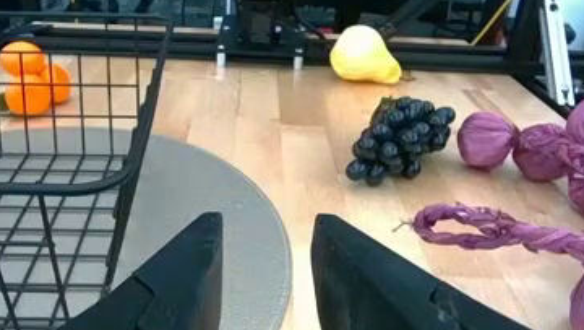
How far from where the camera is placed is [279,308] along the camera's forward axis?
0.350 m

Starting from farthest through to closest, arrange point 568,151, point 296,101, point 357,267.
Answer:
1. point 296,101
2. point 568,151
3. point 357,267

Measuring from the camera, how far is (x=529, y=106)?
2.306 ft

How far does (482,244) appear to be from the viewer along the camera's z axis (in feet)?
1.149

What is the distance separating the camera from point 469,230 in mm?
406

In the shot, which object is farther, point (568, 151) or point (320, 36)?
point (320, 36)

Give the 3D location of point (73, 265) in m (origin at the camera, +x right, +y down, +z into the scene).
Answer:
(-0.155, 0.071, 0.357)

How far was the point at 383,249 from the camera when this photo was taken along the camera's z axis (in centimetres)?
8.7

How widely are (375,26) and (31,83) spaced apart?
1.701ft

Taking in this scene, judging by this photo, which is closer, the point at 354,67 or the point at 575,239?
the point at 575,239

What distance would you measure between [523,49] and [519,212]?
1.243 feet

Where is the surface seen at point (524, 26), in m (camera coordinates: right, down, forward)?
(0.319, -0.192, 0.767)

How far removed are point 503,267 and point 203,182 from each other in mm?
255

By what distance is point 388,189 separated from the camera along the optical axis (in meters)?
0.499

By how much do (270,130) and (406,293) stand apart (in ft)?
1.695

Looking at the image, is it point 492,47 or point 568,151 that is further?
point 492,47

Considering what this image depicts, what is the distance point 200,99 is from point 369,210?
0.278m

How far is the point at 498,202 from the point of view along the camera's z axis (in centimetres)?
49.8

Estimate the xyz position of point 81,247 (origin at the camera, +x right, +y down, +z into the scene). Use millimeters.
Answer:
(-158, 62, 379)

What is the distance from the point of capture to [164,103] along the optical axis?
62.1 centimetres

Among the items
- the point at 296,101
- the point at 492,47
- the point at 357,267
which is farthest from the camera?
the point at 492,47

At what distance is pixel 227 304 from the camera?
346mm

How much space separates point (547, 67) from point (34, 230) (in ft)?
2.147
